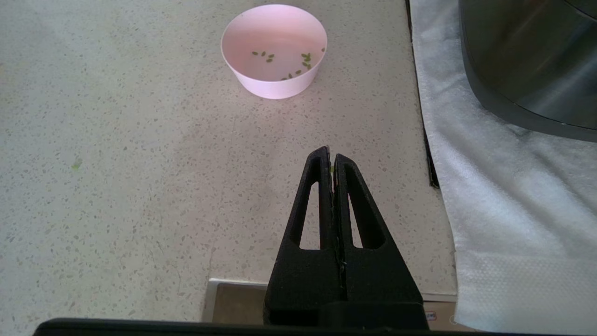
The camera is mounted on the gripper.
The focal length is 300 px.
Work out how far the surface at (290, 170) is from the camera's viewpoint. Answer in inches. 12.8 inches
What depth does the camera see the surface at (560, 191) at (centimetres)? 30.7 centimetres
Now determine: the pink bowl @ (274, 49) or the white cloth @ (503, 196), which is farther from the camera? The pink bowl
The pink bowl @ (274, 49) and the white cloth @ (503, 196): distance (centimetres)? 31.3 centimetres
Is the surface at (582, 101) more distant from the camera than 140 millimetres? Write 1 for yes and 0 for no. 1
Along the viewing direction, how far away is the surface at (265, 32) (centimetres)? 39.1 centimetres
